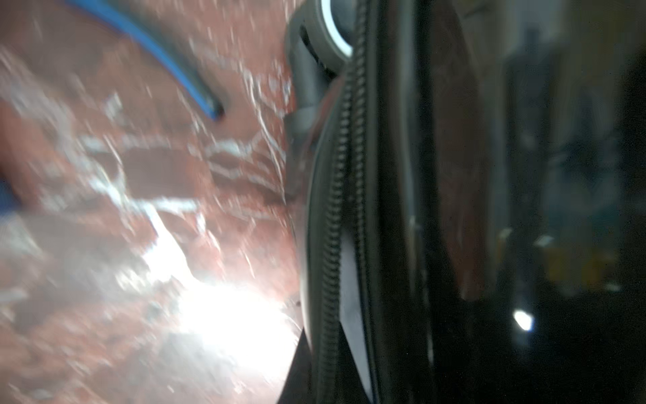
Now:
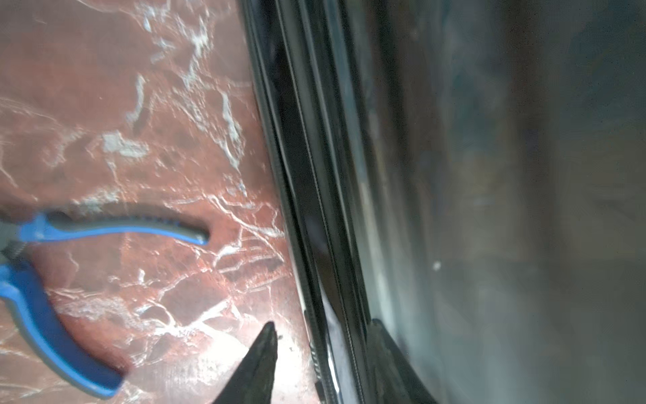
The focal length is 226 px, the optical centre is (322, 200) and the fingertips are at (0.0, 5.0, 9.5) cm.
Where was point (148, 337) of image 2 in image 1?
[79, 183]
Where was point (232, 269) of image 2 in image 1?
[224, 173]
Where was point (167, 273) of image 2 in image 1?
[147, 124]
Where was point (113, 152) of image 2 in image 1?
out of view
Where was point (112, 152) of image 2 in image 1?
out of view
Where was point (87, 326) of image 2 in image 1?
[10, 120]
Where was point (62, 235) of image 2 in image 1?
out of view
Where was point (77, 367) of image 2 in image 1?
out of view
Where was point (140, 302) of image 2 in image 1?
[92, 133]
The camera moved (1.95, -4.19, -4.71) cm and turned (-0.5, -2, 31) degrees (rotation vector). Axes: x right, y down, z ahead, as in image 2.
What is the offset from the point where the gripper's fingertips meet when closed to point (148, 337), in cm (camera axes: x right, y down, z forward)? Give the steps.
In image 1: (79, 183)
Lens distortion: small, but non-square pixels can throw off triangulation
Depth: about 18.2 cm
Right of the camera: about -14.0 cm
Down from the camera: about 10.4 cm
From the fingertips = (right, down, depth) - fingertips = (-14.0, 10.4, 18.2) - (0.0, 5.0, 9.5) = (-14.0, 5.4, 8.7) cm
Is that point where the fingertips would close? no
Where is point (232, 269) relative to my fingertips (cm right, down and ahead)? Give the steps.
In image 1: (224, 173)
Lens distortion: small, but non-square pixels can throw off triangulation
Depth: about 20.4 cm
Right of the camera: about -8.1 cm
Down from the camera: about 5.8 cm
From the fingertips = (right, down, depth) - fingertips = (-8.1, 5.8, 20.4) - (0.0, 5.0, 9.5) = (-8.1, 0.8, 10.9) cm
Is that point where the fingertips would close? no
